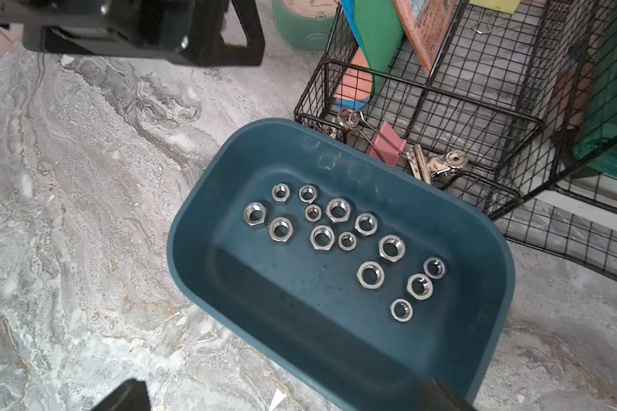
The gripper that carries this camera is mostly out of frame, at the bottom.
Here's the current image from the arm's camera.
Q1. With respect to the gripper, is the silver nut located at (391, 246) located on the left or on the right?
A1. right

Q2. What is the projected distance from the fingertips to the silver nut located at (391, 246) along the approach direction? Use inches. Just the number.
A2. 7.3

Q3. What's the approach-axis offset to the dark teal storage box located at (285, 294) from the fingertips? Use inches. Just the number.
A3. 6.4

Q4. Side offset from my fingertips to the dark teal storage box? Use inches.
A4. left by 0.1

